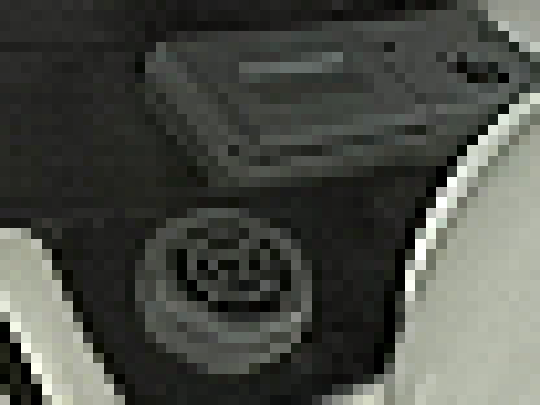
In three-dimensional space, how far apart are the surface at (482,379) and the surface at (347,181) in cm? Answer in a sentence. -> In the real scene, the surface at (482,379) and the surface at (347,181) are separated by 23 centimetres, point to point.
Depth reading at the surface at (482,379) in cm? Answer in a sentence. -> The surface at (482,379) appears at a camera distance of 13 centimetres.
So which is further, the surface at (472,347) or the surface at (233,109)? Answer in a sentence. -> Between the surface at (233,109) and the surface at (472,347), the one that lies farther from the camera is the surface at (233,109).
